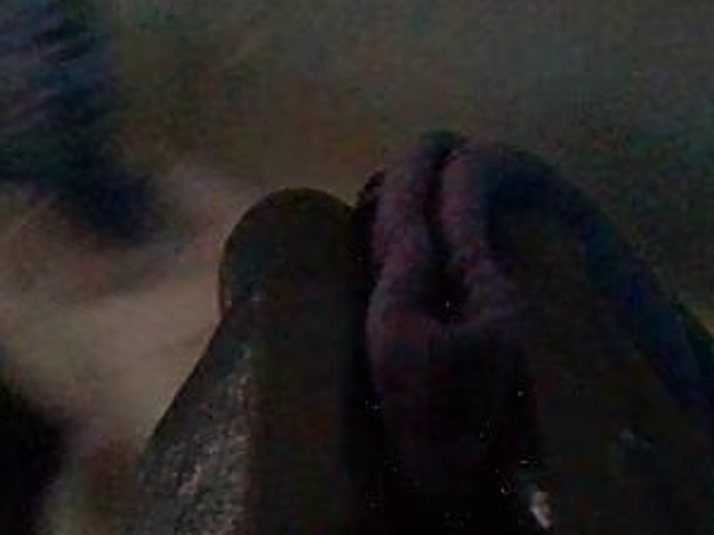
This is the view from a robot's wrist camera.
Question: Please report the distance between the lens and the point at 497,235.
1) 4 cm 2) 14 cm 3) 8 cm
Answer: 3) 8 cm

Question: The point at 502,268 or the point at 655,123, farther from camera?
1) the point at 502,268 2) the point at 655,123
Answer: 2) the point at 655,123

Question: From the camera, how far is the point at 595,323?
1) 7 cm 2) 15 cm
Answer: 1) 7 cm

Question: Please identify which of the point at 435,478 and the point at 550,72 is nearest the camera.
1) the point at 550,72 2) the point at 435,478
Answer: 2) the point at 435,478

